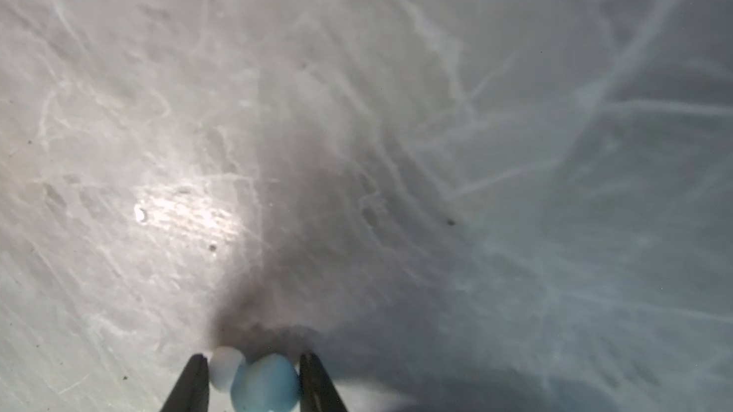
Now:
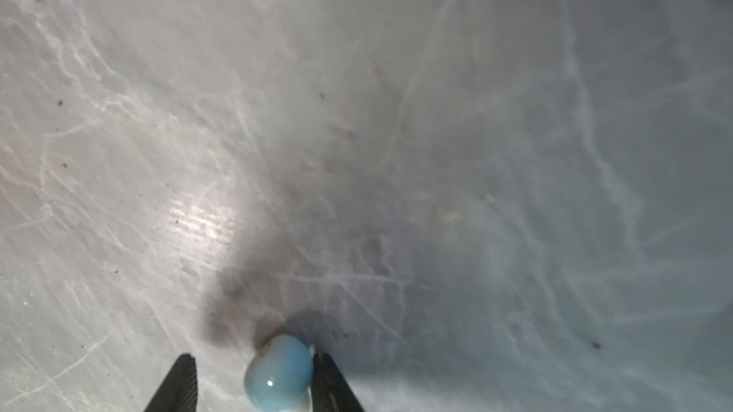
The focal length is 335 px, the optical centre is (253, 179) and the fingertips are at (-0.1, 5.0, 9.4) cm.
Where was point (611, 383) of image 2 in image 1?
[474, 264]
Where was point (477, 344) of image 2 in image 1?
[337, 237]
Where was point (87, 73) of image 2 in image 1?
out of view
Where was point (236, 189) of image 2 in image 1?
[74, 95]
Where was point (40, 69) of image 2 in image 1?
out of view
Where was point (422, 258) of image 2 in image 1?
[263, 146]
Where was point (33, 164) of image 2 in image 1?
out of view
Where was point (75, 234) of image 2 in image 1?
out of view
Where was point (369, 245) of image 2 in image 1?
[210, 139]
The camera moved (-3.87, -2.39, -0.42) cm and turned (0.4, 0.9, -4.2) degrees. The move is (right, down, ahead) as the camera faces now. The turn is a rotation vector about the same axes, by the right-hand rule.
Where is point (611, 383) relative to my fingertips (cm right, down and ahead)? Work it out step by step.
In image 1: (474, 264)
Lens distortion: small
Corrected for the turn = (474, 264) rotated by (-0.4, -0.9, 4.2) degrees = (460, 281)
Disparity in x = 460 - 611 = -151 px
Pixels from centre = 460 - 253 = 207 px
Depth = (focal length * move right - pixels from centre * move ahead) / disparity = (335 * (-3.87) - 207 * (-0.42)) / (-151) = (-1296.45 - (-86.94)) / (-151) = -1209.51 / (-151) = 8.0 cm
Right of the camera ≈ 8.6 cm
Down from the camera ≈ 4.6 cm
Offset = (right, down, depth) - fingertips = (8.6, 4.6, 8.0) - (-0.1, 5.0, 9.4) = (8.7, -0.4, -1.4) cm
If I closed now, would that point be between the fingertips? no
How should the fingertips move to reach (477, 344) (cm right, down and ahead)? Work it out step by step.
In image 1: (337, 237)
Lens distortion: small
Corrected for the turn = (337, 237) rotated by (-0.4, -0.9, 4.2) degrees = (327, 245)
Disparity in x = 327 - 477 = -150 px
Pixels from centre = 327 - 253 = 74 px
Depth = (focal length * move right - pixels from centre * move ahead) / disparity = (335 * (-3.87) - 74 * (-0.42)) / (-150) = (-1296.45 - (-31.08)) / (-150) = -1265.37 / (-150) = 8.4 cm
Right of the camera ≈ 5.7 cm
Down from the camera ≈ 3.9 cm
Offset = (right, down, depth) - fingertips = (5.7, 3.9, 8.4) - (-0.1, 5.0, 9.4) = (5.8, -1.1, -1.0) cm
If I closed now, would that point be between the fingertips? no
